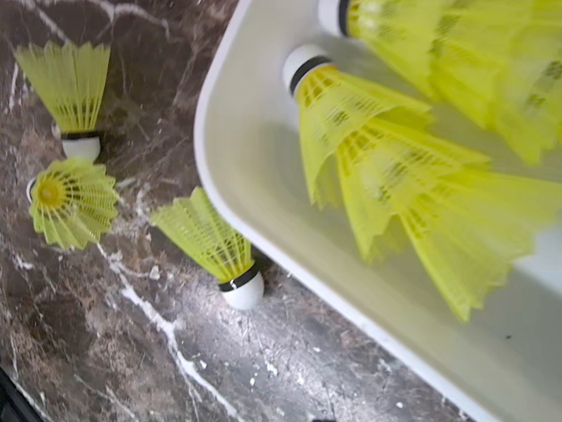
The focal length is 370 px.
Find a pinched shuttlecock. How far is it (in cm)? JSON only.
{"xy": [191, 222], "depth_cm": 20.0}
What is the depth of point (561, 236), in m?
0.169
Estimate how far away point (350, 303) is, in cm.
14.9
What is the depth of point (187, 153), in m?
0.261
